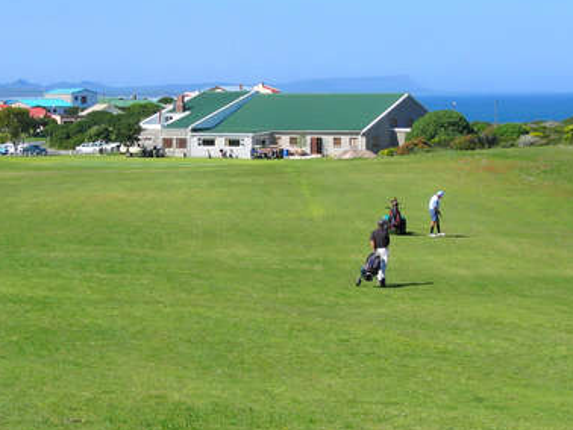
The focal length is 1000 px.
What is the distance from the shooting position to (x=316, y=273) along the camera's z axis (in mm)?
29428

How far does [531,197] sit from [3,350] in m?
38.1

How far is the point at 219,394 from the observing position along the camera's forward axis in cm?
1616

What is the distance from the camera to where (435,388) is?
17158 mm

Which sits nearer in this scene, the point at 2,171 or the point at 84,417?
the point at 84,417

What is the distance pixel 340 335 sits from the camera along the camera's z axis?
68.8 feet

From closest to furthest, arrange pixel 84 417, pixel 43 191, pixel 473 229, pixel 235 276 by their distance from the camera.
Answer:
pixel 84 417 → pixel 235 276 → pixel 473 229 → pixel 43 191

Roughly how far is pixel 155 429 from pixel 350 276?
50.6 feet

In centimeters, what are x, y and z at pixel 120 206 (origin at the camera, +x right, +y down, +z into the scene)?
(-775, -39, 4627)

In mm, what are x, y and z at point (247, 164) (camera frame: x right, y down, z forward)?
(-2977, -3907, 76490)

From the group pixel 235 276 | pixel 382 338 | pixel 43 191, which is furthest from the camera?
pixel 43 191

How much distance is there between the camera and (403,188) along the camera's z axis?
2164 inches

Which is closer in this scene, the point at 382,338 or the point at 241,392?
the point at 241,392

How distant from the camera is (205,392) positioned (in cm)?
1622

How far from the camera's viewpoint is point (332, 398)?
16.2 meters

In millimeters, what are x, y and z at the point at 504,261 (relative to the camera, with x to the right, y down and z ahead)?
(7182, 1523, 33186)

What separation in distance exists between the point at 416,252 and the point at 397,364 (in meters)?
16.2

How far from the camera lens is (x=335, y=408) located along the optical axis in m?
15.7

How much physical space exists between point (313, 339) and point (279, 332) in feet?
2.75

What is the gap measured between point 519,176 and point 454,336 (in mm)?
38942

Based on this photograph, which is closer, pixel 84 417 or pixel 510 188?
pixel 84 417

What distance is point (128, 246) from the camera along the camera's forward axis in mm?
33684

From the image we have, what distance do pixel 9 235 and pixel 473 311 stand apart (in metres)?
18.3
